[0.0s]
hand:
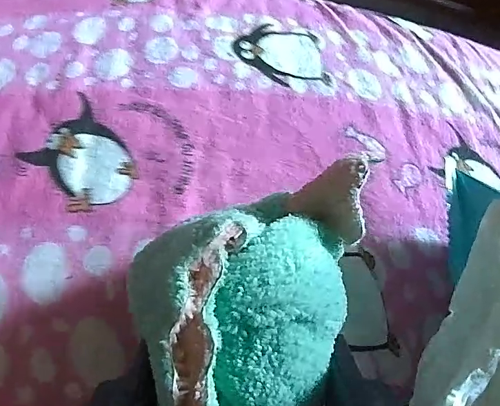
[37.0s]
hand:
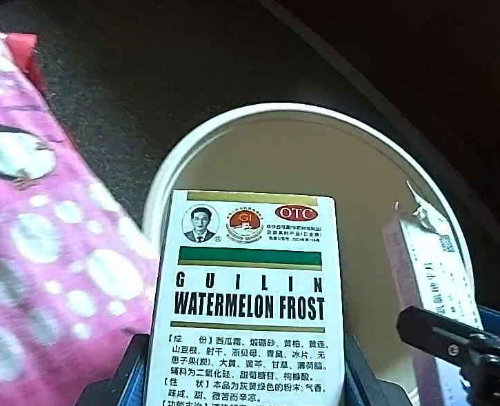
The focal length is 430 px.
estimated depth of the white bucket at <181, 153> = 303 millimetres
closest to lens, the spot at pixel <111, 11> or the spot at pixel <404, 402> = the spot at pixel <404, 402>
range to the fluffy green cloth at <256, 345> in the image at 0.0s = 93 millimetres
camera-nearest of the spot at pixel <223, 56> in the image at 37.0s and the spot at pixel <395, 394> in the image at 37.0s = the spot at pixel <395, 394> in the image at 37.0s
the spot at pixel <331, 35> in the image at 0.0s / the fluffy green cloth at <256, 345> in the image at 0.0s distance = 204 millimetres
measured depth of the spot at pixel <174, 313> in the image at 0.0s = 86 millimetres
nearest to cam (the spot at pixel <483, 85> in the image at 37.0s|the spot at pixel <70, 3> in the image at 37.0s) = the spot at pixel <483, 85> in the image at 37.0s
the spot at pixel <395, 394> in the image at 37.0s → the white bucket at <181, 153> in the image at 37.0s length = 246 millimetres
